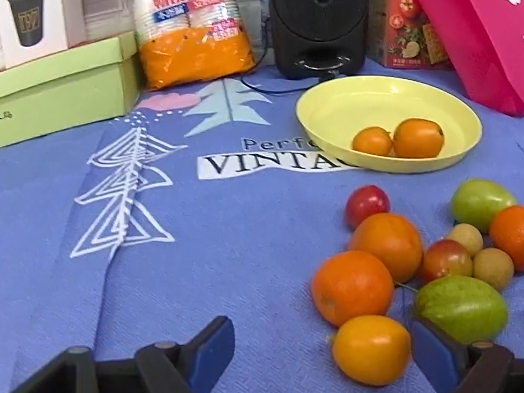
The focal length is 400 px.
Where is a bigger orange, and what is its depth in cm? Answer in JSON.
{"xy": [388, 235], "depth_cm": 21.2}
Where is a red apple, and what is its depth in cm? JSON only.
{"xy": [370, 199], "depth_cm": 25.3}
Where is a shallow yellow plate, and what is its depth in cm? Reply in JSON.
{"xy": [340, 107], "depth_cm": 41.6}
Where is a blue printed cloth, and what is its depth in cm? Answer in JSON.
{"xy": [111, 238], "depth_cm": 24.8}
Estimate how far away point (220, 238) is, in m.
0.25
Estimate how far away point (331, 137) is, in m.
0.36
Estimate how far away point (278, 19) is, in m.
0.44
